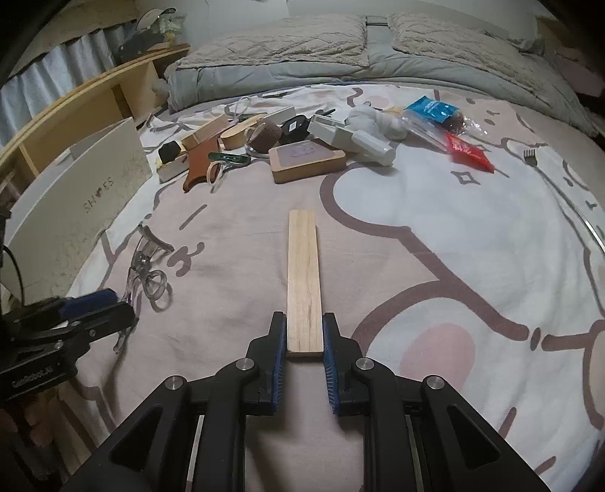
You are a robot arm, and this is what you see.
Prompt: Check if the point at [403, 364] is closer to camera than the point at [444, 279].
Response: Yes.

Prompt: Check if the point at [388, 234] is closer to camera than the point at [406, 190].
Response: Yes.

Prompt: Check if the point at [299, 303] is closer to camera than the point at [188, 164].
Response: Yes.

